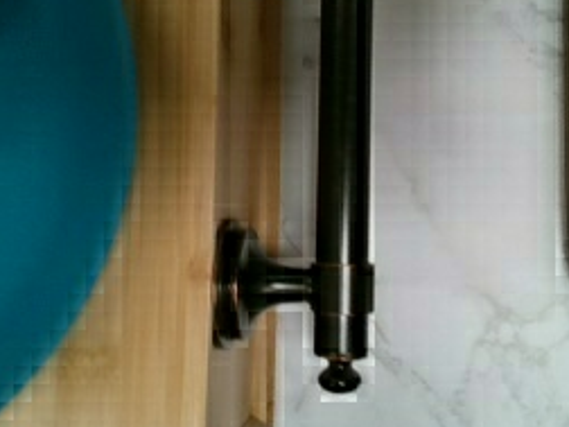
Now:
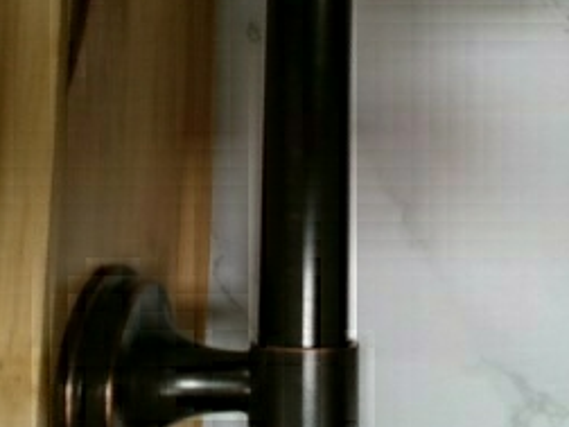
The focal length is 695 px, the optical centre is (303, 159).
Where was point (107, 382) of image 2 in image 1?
[234, 282]
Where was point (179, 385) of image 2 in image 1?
[271, 286]
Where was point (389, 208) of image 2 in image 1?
[402, 184]
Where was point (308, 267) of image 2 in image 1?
[345, 211]
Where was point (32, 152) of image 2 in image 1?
[202, 156]
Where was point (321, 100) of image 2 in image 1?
[353, 120]
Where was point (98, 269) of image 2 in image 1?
[225, 220]
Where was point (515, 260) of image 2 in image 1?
[490, 219]
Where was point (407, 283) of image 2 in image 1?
[415, 235]
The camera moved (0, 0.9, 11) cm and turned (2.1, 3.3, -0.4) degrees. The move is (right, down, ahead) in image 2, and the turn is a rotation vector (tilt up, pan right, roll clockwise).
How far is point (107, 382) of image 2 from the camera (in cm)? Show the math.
Match in image 1: (234, 282)
Lens distortion: small
With the camera's turn undone = (234, 282) rotated by (-2.1, -3.3, 0.4) degrees = (192, 309)
Parallax in x = 192 - 107 = 85 px
Pixels from centre = 192 - 303 = -111 px
Depth = (focal length * move right - pixels from centre * move ahead) / parallax = (695 * 0 - (-111) * 11) / 85 = (0 - (-1221)) / 85 = 1221 / 85 = 14.4 cm
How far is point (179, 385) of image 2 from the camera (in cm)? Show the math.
Match in image 1: (271, 286)
Lens distortion: small
With the camera's turn undone = (271, 286) rotated by (-2.1, -3.3, 0.4) degrees = (229, 313)
Parallax in y = 313 - 385 = -72 px
Pixels from centre = 313 - 159 = 154 px
Depth = (focal length * move down - pixels from centre * move ahead) / parallax = (695 * 0.9 - 154 * 11) / (-72) = (625.5 - 1694) / (-72) = -1068.5 / (-72) = 14.8 cm
